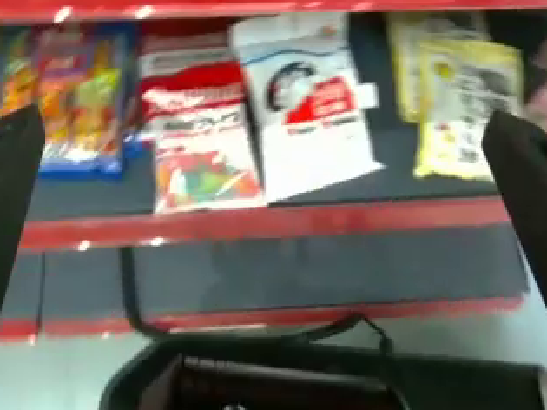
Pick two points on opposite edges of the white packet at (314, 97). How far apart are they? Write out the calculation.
Real size ≈ 12.5 cm
Edges: (253, 112), (357, 88)
Size in pixels = sqrt((357 - 253)^2 + (112 - 88)^2) = 107 px
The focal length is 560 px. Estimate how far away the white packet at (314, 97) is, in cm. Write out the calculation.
Distance from the camera = focal length * real size / size in pixels = 560 * 12.5 / 107 = 65.4 cm
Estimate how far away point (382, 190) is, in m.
0.66
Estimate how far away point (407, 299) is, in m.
1.03
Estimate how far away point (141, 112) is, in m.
0.66
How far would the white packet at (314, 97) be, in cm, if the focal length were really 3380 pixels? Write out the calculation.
Distance from the camera = focal length * real size / size in pixels = 3380 * 12.5 / 107 = 394.9 cm
